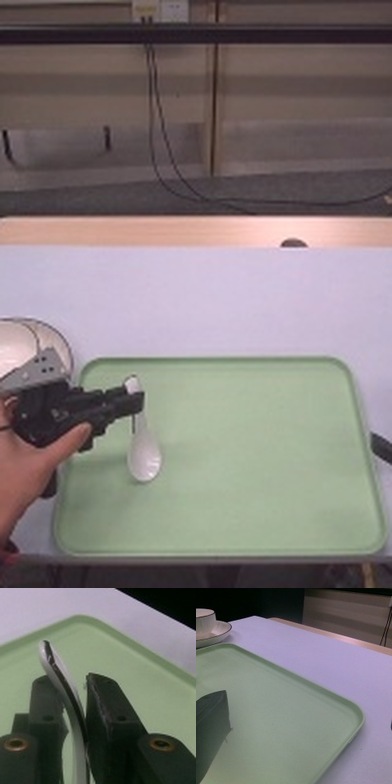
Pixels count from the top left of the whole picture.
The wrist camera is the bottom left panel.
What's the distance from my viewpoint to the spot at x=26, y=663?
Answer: 27.2 cm.
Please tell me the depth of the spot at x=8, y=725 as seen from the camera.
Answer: 20.7 cm.
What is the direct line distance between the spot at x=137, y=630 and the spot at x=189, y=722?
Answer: 19.1 cm.
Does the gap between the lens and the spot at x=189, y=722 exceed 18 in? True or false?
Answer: False.
